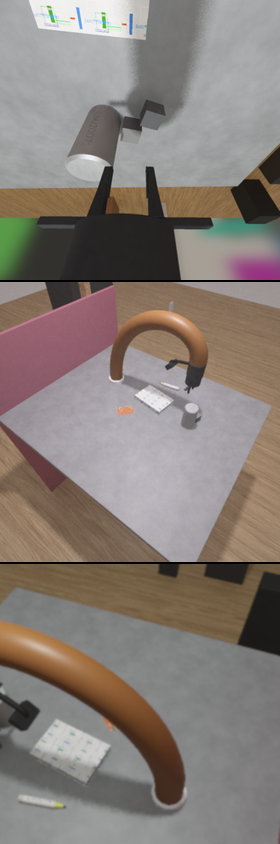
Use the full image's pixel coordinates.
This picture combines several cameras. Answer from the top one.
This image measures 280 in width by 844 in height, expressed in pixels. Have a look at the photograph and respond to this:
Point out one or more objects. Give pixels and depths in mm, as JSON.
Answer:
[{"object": "can", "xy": [95, 144], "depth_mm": 188}, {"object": "cube", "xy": [152, 115], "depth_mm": 231}, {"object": "block", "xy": [131, 130], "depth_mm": 254}]

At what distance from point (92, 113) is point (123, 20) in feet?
0.46

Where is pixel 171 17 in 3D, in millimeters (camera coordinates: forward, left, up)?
(168, -39, 150)

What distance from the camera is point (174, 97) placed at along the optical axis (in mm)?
245

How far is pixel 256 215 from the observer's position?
6.571 feet

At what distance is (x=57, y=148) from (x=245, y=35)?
16.37 inches

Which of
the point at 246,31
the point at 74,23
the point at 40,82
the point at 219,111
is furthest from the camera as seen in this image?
the point at 219,111

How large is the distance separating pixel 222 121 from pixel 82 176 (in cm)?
28.2

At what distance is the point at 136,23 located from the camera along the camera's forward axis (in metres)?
0.15

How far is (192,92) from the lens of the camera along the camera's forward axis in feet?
0.78

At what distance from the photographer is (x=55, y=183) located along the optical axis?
484 mm

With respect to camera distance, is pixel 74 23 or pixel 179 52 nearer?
pixel 74 23

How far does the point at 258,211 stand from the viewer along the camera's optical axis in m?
1.97

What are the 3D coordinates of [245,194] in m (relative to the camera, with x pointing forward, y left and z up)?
(2.218, -1.695, -0.874)

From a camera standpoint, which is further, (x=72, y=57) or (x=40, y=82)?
(x=40, y=82)

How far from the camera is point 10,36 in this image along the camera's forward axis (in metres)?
0.18

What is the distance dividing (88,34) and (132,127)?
14.8 centimetres

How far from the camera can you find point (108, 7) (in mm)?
144
